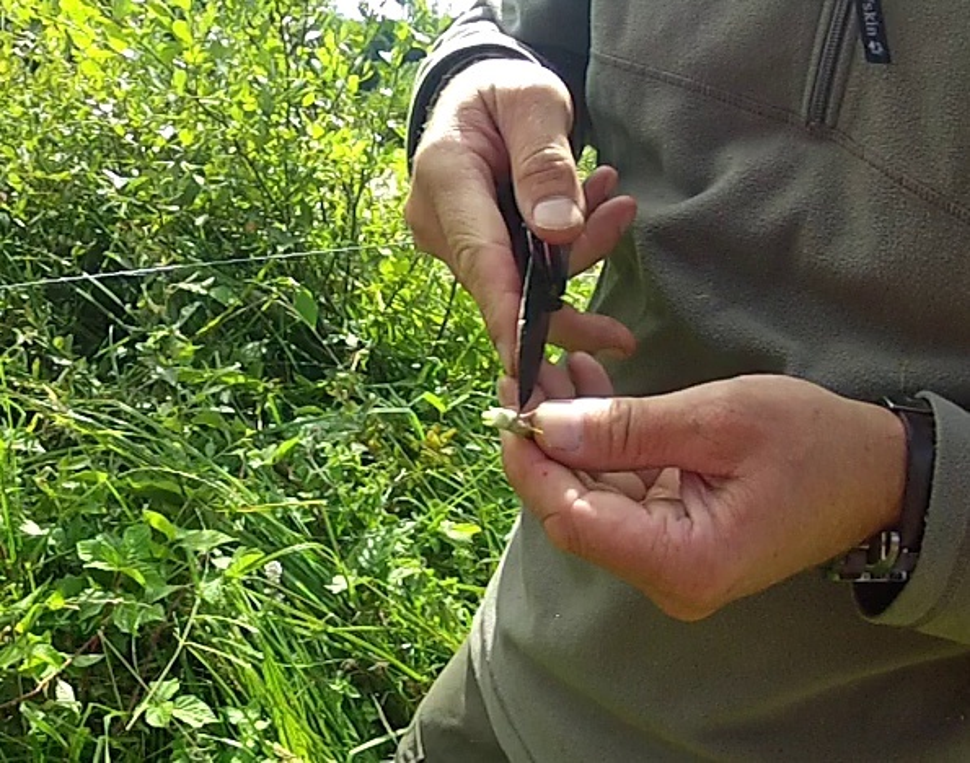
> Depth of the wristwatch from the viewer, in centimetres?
~64.0 cm.
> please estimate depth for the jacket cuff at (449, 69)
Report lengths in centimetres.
~87.1 cm.
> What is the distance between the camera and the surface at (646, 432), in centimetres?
~62.6 cm.
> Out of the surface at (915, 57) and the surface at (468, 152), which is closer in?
The surface at (915, 57).
